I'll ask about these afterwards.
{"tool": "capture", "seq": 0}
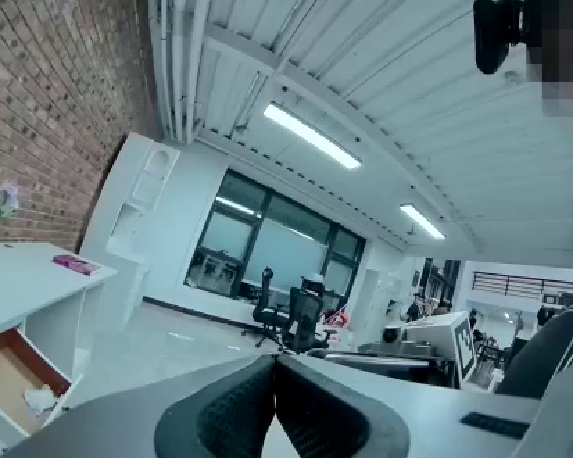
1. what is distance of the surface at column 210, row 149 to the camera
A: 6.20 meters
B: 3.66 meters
B
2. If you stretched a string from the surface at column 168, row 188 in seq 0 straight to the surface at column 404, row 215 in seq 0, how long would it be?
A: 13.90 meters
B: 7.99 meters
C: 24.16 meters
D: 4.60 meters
D
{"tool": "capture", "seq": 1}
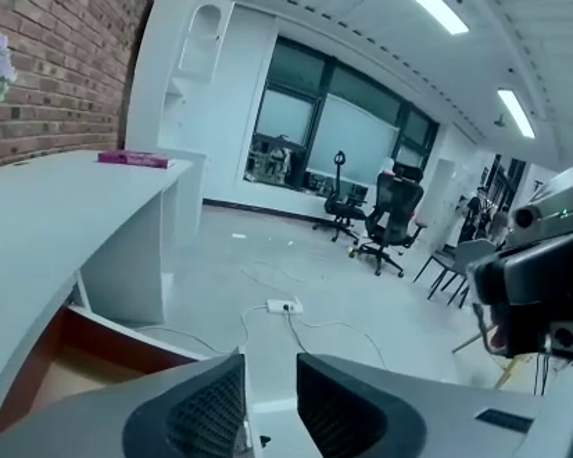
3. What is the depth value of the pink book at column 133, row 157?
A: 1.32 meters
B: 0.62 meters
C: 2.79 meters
B
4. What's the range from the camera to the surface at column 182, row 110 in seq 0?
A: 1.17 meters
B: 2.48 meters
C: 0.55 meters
B
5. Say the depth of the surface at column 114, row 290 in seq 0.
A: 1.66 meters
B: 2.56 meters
A
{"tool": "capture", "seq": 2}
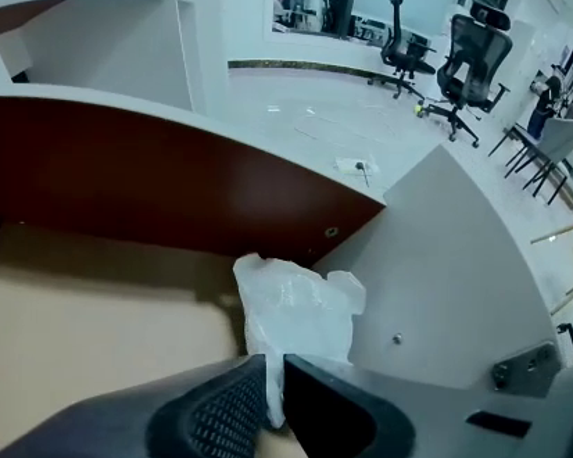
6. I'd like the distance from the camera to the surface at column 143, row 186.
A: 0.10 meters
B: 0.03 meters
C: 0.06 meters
A
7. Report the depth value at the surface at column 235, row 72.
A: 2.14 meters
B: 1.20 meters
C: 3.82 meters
A
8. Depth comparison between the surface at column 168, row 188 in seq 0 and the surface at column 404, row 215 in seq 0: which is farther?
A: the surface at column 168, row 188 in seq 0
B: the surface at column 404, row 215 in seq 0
B
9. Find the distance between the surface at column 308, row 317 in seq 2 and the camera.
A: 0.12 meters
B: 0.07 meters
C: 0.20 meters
A
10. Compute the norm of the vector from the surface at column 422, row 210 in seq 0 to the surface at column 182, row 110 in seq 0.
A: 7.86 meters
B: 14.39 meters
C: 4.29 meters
C
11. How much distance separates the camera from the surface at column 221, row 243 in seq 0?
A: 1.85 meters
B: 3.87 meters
B
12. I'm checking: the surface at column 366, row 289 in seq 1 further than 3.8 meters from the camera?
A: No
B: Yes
A
